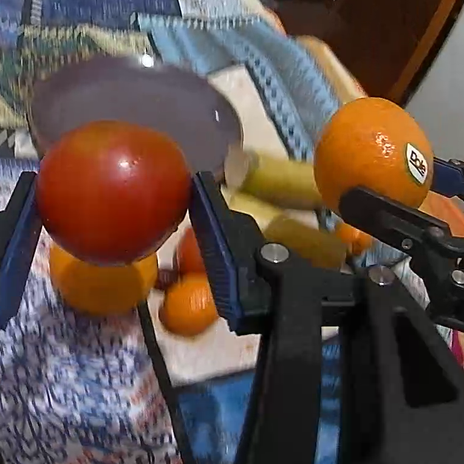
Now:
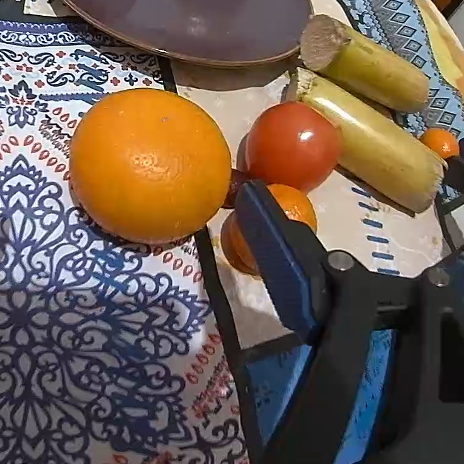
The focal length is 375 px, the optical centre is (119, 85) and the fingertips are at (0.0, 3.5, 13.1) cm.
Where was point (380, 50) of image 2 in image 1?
[294, 165]
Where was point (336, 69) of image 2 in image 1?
[251, 186]
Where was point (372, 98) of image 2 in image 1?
[288, 203]
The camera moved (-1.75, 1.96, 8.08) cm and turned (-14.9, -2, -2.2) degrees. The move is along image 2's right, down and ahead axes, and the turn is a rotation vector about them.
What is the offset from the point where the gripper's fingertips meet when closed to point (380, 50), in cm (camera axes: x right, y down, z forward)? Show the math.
Match in image 1: (294, 165)
Lens distortion: too large to triangulate
Estimated depth ≈ 18.5 cm
Right of the camera ≈ 15.7 cm
Down from the camera ≈ -2.1 cm
From the fingertips = (right, down, depth) - fingertips = (15.7, -2.1, 18.5) - (0.0, 3.5, 13.1) = (15.7, -5.6, 5.4) cm
If I closed now, would that point be between the fingertips? no
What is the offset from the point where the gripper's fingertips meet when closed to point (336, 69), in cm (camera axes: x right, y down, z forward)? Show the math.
Match in image 1: (251, 186)
Lens distortion: too large to triangulate
Estimated depth ≈ 18.2 cm
Right of the camera ≈ 12.0 cm
Down from the camera ≈ -0.9 cm
From the fingertips = (right, down, depth) - fingertips = (12.0, -0.9, 18.2) - (0.0, 3.5, 13.1) = (12.0, -4.4, 5.1) cm
If I closed now, would that point be between the fingertips? no
